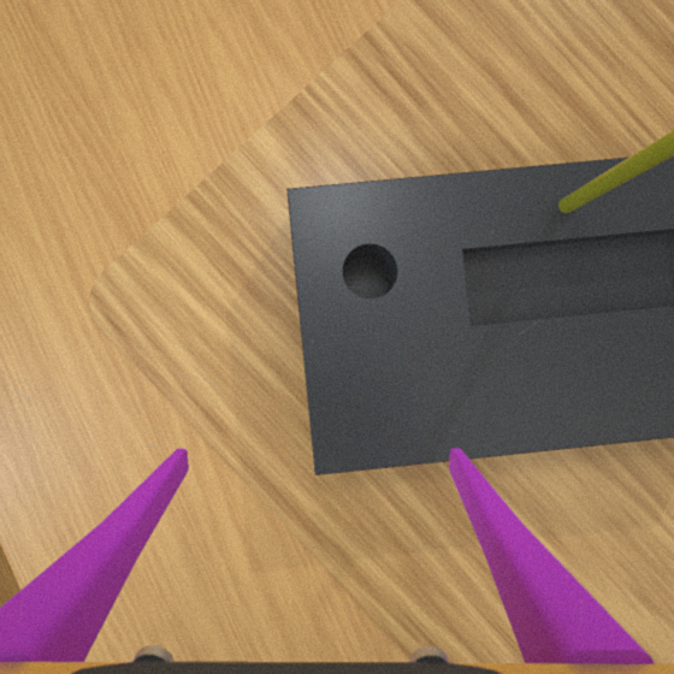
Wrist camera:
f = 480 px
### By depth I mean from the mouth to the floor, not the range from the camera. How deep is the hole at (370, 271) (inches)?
about 0.9 inches

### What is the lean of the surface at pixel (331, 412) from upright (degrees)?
about 90°

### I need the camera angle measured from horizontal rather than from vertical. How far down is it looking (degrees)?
about 89°

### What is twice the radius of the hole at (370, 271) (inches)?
about 0.8 inches

